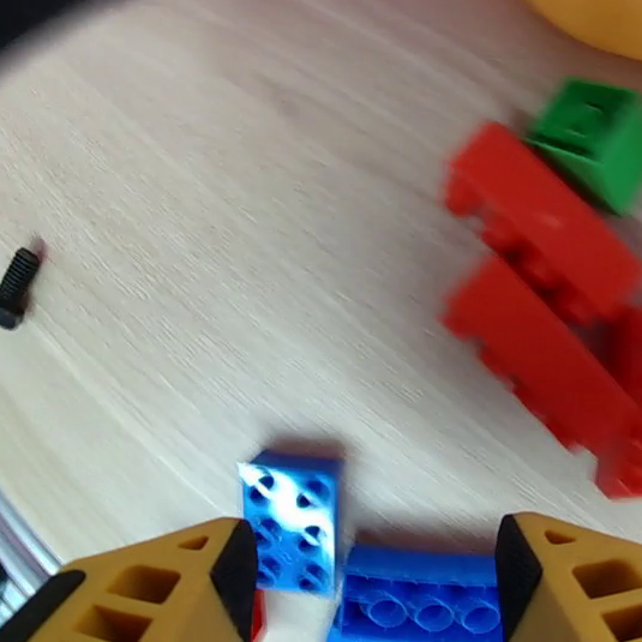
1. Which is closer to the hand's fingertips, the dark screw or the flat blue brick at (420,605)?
That would be the flat blue brick.
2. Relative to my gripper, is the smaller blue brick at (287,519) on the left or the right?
Left.
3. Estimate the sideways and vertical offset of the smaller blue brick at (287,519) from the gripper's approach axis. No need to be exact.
Move 3 cm to the left and 5 cm down.
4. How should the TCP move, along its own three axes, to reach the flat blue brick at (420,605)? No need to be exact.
Measured from the fingertips in the gripper frame, the flat blue brick at (420,605) lies 2 cm to the right, 7 cm down and 2 cm forward.
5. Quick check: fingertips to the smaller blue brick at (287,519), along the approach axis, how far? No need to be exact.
4 cm or so.
